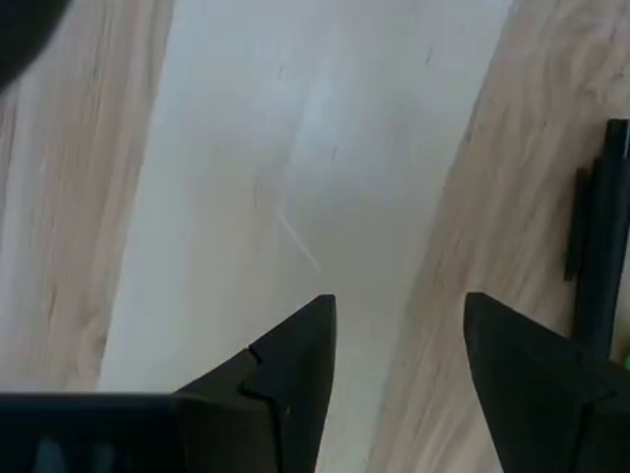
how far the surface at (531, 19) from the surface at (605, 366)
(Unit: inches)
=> 3.5 inches.
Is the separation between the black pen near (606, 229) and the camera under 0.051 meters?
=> No.
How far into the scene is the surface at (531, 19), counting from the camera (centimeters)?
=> 10.6 centimeters.
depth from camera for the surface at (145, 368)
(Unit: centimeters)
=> 15.6 centimeters.
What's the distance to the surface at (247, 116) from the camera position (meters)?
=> 0.129 meters.
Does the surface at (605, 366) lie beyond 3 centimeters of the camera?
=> Yes.
